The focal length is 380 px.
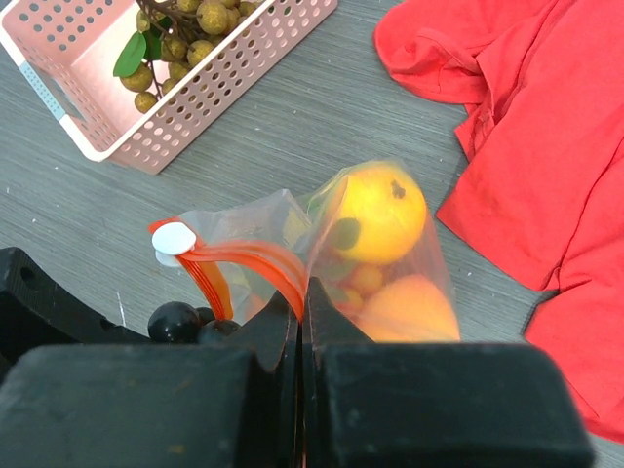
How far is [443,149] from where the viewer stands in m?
0.356

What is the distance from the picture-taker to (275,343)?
0.082 metres

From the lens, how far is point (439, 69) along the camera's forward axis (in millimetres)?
353

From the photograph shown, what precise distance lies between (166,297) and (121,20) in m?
0.332

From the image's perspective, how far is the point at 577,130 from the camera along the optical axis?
309mm

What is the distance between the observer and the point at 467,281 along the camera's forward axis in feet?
1.104

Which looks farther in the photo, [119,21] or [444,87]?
[119,21]

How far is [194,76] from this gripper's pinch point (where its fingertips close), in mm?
251

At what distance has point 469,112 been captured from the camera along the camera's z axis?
35.4 centimetres

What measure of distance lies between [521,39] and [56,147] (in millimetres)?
499

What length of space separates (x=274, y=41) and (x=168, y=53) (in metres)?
0.097

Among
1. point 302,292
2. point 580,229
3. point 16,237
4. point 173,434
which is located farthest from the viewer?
point 16,237

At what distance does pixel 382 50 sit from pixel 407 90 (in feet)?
0.145

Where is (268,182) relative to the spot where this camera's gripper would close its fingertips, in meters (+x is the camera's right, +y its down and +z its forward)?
(-0.036, -0.074, 0.236)

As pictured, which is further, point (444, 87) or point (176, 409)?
point (444, 87)

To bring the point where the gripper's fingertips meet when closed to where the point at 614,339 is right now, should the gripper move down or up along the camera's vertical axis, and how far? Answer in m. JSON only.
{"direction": "down", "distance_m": 0.060}

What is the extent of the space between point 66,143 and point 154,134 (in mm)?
160

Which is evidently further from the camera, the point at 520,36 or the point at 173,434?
the point at 520,36

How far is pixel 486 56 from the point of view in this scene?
0.329 m

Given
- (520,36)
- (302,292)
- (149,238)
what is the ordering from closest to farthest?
(302,292) < (520,36) < (149,238)

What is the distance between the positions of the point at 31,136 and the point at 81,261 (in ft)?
0.569

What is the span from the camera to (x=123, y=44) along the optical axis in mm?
442

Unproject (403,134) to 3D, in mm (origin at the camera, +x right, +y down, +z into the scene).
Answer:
(92, -100, 366)

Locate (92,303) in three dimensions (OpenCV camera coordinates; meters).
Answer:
(-0.230, 0.070, 0.406)

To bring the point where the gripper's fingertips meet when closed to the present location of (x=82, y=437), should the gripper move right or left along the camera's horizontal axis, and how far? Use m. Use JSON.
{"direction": "left", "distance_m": 0.016}

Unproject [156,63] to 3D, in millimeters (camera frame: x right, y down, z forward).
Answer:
(-169, -196, 427)

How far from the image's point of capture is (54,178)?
43.8 cm
